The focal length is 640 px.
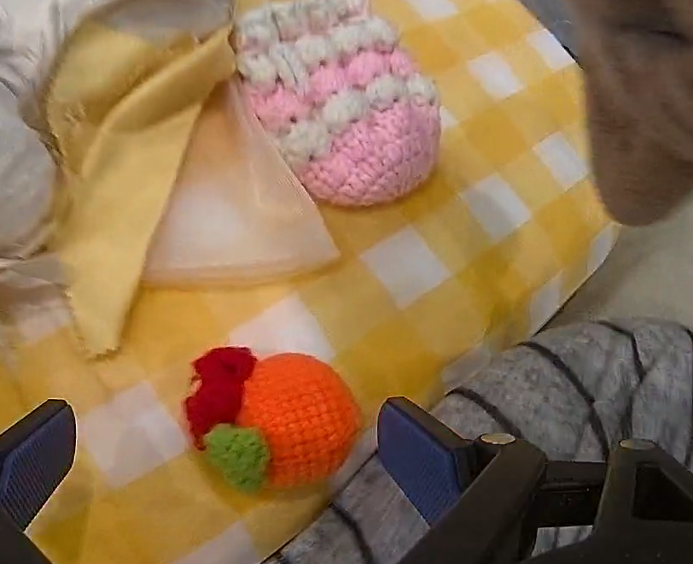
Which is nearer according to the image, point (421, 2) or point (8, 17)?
point (8, 17)

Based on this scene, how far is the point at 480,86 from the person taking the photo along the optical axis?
12.60 inches

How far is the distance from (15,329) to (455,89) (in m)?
0.234

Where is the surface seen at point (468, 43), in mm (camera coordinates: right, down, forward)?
(71, -129, 332)

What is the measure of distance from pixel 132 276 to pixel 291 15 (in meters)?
0.122

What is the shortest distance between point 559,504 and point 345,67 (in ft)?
0.673

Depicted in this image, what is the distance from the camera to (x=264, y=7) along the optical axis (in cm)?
24.1

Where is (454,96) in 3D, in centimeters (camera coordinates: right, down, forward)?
(5.6, -9.1, 31.0)

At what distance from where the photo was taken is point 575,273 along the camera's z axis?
30.5cm

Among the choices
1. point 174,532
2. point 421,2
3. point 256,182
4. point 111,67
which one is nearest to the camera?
point 174,532

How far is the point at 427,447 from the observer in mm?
117

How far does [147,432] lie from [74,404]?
2.6 cm

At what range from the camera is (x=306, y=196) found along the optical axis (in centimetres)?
24.1

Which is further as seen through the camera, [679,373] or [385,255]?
[385,255]

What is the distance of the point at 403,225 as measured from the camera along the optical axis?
0.871ft

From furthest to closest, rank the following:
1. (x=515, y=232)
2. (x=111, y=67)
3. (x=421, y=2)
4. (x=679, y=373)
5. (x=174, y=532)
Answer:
(x=421, y=2) → (x=515, y=232) → (x=111, y=67) → (x=174, y=532) → (x=679, y=373)

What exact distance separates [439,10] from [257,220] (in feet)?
0.607

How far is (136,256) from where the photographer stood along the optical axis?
0.214m

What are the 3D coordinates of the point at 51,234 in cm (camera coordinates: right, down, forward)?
(-10.1, -1.6, 20.4)

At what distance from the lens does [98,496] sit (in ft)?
0.608

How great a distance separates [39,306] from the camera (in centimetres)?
20.0

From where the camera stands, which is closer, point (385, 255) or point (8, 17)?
point (8, 17)

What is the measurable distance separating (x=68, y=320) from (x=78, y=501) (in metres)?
0.062
